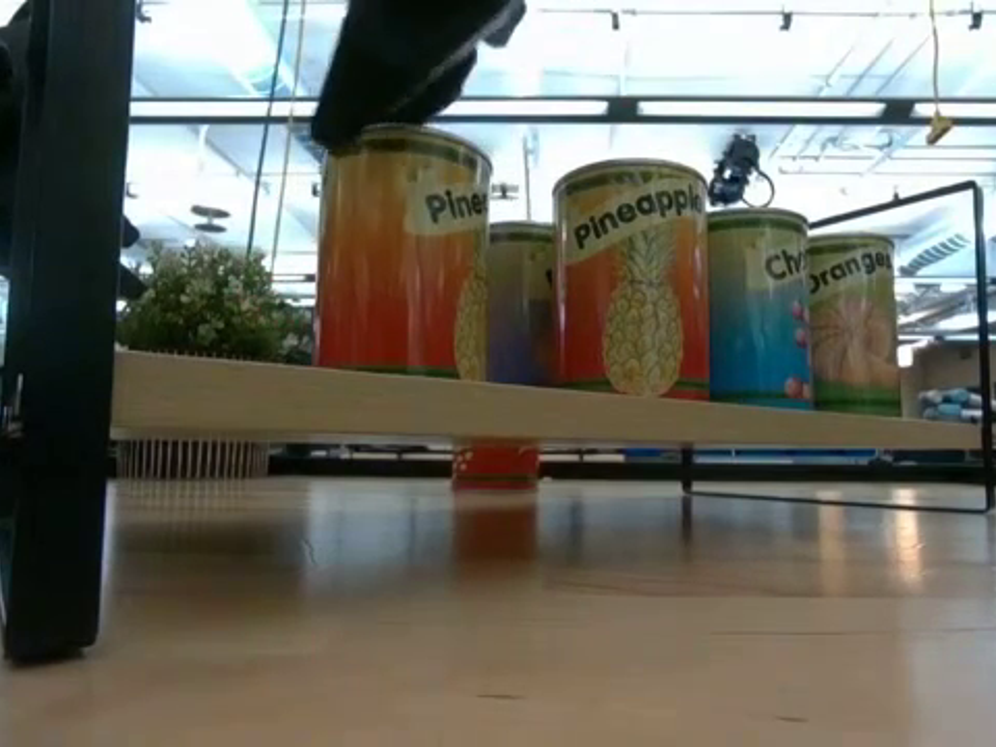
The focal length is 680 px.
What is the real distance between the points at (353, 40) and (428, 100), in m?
0.102
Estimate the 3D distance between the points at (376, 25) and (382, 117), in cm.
2.7
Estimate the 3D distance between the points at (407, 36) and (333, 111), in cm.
3.4
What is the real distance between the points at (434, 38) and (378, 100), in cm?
2.6
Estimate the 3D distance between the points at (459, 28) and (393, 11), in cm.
2.2
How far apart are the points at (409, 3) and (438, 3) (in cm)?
0.9
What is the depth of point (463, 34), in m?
0.214
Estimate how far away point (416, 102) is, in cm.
30.9
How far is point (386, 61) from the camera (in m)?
0.215
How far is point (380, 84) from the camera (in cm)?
21.7
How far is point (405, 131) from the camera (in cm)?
30.8
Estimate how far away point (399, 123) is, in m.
0.307
